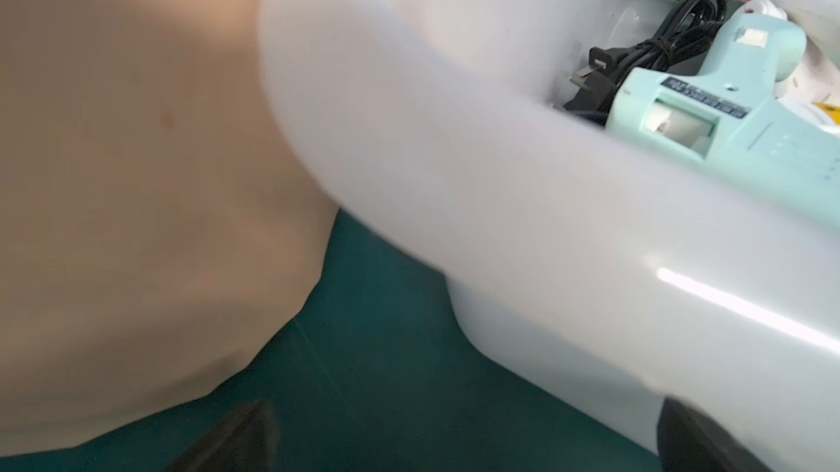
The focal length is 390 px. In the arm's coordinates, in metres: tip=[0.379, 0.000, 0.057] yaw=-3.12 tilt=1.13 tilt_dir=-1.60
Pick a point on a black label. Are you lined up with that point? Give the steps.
Black label: at (676, 85)
Going straight down, the gripper lands at: (457, 432)
Offset right in the picture ≈ 0.066 m
Offset up in the picture ≈ 0.086 m
Picture right, in the arm's axes = (cos(yaw), sin(yaw)) = (cos(-3.12), sin(-3.12)) = (-1.000, -0.022)
Picture up, in the arm's axes = (-sin(yaw), cos(yaw)) = (0.022, -1.000)
Move = offset right · picture right + offset up · picture up = 0.066 · (-1.000, -0.022) + 0.086 · (0.022, -1.000) = (-0.064, -0.087) m
Goal = tip + move = (0.379, 0.000) + (-0.064, -0.087) = (0.315, -0.087) m
Length of the move = √((-0.064)² + (-0.087)²) = 0.108 m
Lined up (within 0.02 m)? 0.108 ≥ 0.02, so no
